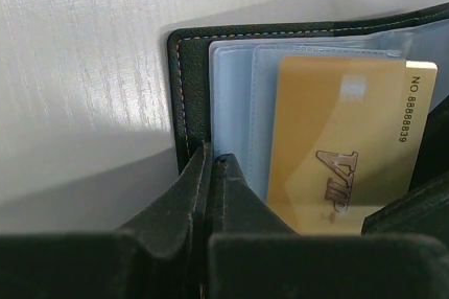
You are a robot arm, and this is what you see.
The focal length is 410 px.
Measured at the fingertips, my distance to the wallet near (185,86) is 3.1 cm.
